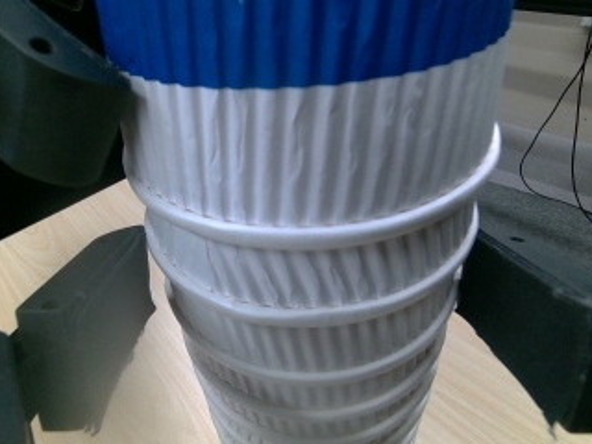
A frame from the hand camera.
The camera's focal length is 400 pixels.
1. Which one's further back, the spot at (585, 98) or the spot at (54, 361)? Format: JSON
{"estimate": "spot at (585, 98)"}
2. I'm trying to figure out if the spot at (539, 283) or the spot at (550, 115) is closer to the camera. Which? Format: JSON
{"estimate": "spot at (539, 283)"}
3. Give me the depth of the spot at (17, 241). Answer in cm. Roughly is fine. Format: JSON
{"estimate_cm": 51}
